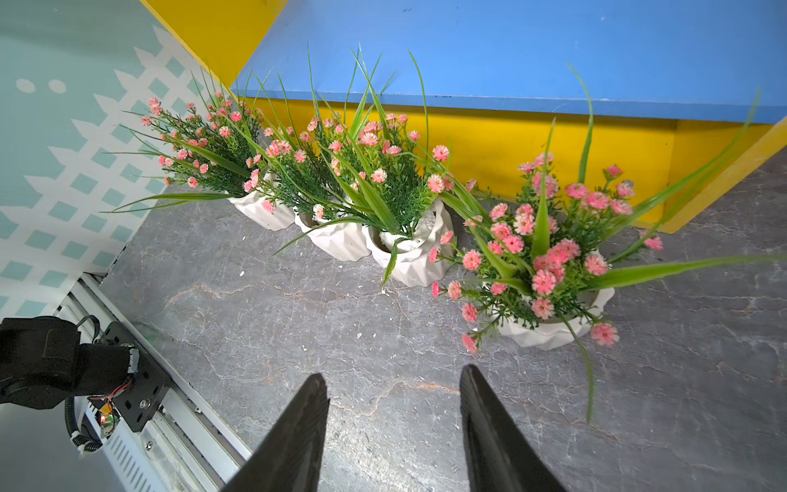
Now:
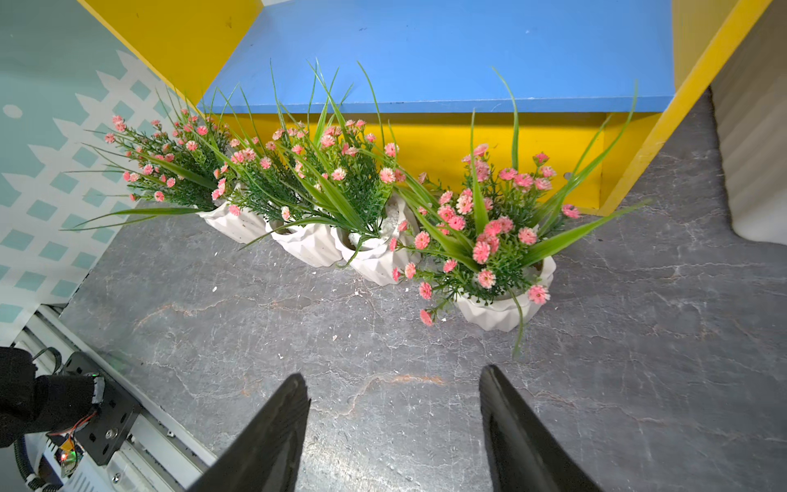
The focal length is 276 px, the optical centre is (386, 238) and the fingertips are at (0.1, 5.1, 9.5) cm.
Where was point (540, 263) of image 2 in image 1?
[599, 289]
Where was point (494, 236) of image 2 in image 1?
[559, 264]
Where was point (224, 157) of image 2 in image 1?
[257, 146]
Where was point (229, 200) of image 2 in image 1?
[261, 191]
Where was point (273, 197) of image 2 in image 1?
[305, 191]
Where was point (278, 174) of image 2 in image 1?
[311, 166]
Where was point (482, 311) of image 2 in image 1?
[523, 331]
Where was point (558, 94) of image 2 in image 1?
[640, 97]
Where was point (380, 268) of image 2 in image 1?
[411, 271]
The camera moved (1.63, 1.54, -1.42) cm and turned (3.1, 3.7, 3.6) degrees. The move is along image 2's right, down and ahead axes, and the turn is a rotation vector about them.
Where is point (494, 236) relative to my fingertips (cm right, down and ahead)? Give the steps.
Same point in image 1: (559, 264)
Lens distortion: small
Corrected for the turn = (559, 264) rotated by (-3.1, -3.7, -3.6) degrees = (538, 268)
Shift in x = 538 - 494 = 44 px
Pixels from centre = 538 - 386 = 152 px
Depth = (focal length · move right - pixels from centre · move ahead) / shift = (276 · 1.63 - 152 · (-1.42)) / 44 = (449.88 - (-215.84)) / 44 = 665.72 / 44 = 15.1 cm
Right of the camera = (x - centre x) · depth / focal length = (494 - 386) · 15.1 / 276 = 5.9 cm
Down from the camera = (y - centre y) · depth / focal length = (236 - 238) · 15.1 / 276 = -0.1 cm
From the fingertips = (right, down, depth) - fingertips = (5.9, -0.1, 15.1) - (0.1, 5.1, 9.5) = (5.8, -5.2, 5.6) cm
Would closing now pinch that exact spot? no
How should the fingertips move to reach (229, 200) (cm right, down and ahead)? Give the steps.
Same point in image 1: (261, 191)
Lens distortion: small
Corrected for the turn = (261, 191) rotated by (-3.1, -3.7, -3.6) degrees = (237, 214)
Shift in y = 214 - 200 = 14 px
Pixels from centre = 214 - 238 = -24 px
Depth = (focal length · move down - pixels from centre · move ahead) / shift = (276 · 1.54 - (-24) · (-1.42)) / 14 = (425.04 - 34.08) / 14 = 390.96 / 14 = 27.9 cm
Right of the camera ≈ -15.9 cm
Down from the camera ≈ -3.5 cm
From the fingertips = (right, down, depth) - fingertips = (-15.9, -3.5, 27.9) - (0.1, 5.1, 9.5) = (-16.0, -8.6, 18.4) cm
Would closing now pinch that exact spot? no
